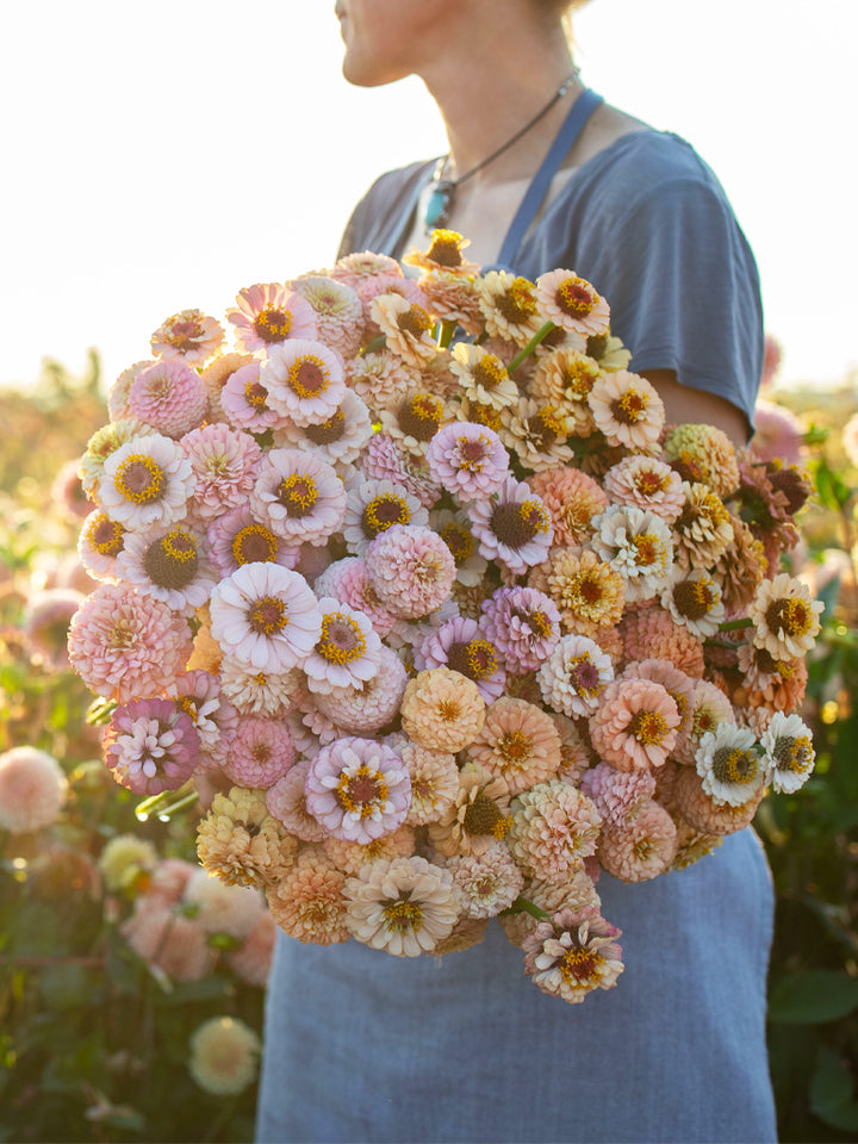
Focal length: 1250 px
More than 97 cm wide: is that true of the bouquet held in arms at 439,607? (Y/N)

N.

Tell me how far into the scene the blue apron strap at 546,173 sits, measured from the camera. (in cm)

89 cm.

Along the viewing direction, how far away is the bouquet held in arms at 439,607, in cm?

66 cm.

